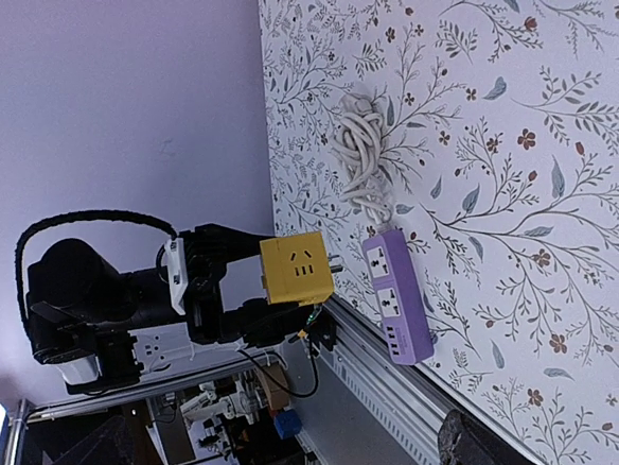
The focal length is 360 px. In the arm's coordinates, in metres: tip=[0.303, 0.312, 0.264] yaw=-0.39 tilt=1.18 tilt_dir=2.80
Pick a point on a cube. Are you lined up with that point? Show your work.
Cube: pixel (298, 268)
Spot straight below the gripper: (617, 258)
Gap right in the picture ~ -0.197 m
Gap up in the picture ~ -0.068 m
Picture right, in the arm's axes = (cos(yaw), sin(yaw)) = (cos(-0.39), sin(-0.39)) = (0.925, -0.380)
Picture up, in the arm's axes = (-sin(yaw), cos(yaw)) = (0.380, 0.925)
Move = gap right * picture right + gap up * picture up = -0.197 * (0.925, -0.380) + (-0.068) * (0.380, 0.925) = (-0.208, 0.012) m
Target = tip + move = (0.303, 0.312) + (-0.208, 0.012) = (0.095, 0.324) m
Length of the move = sqrt((-0.208)**2 + 0.012**2) = 0.208 m
Lined up (within 0.02 m)? 0.208 >= 0.02, so no
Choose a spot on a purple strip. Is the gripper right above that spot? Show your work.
Purple strip: pixel (399, 294)
Spot straight below the gripper: (617, 258)
Gap right in the picture ~ -0.199 m
Gap up in the picture ~ -0.135 m
Picture right, in the arm's axes = (cos(yaw), sin(yaw)) = (cos(-0.39), sin(-0.39)) = (0.925, -0.380)
Picture up, in the arm's axes = (-sin(yaw), cos(yaw)) = (0.380, 0.925)
Move = gap right * picture right + gap up * picture up = -0.199 * (0.925, -0.380) + (-0.135) * (0.380, 0.925) = (-0.235, -0.049) m
Target = tip + move = (0.303, 0.312) + (-0.235, -0.049) = (0.068, 0.263) m
Length of the move = sqrt((-0.235)**2 + (-0.049)**2) = 0.240 m
Lined up (within 0.02 m)? 0.240 >= 0.02, so no
